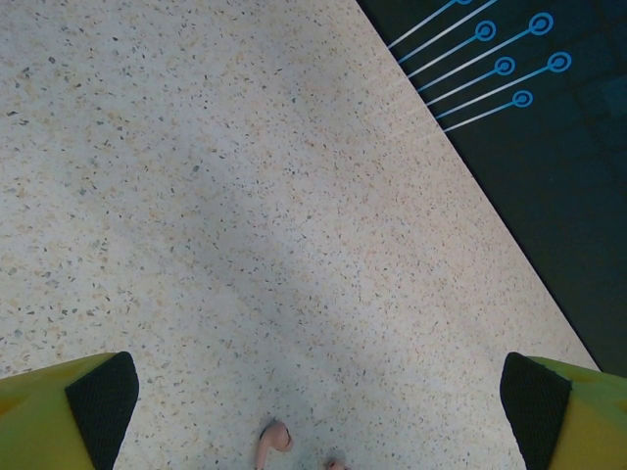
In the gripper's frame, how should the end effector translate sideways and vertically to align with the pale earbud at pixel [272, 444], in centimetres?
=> It's 3.1 cm to the left and 17.2 cm down in the gripper's frame.
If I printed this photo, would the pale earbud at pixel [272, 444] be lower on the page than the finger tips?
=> Yes.
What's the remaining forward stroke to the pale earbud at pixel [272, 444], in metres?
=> 0.097 m from the fingertips.
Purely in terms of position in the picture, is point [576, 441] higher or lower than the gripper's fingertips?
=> In the picture, point [576, 441] appears lower than the gripper's fingertips.
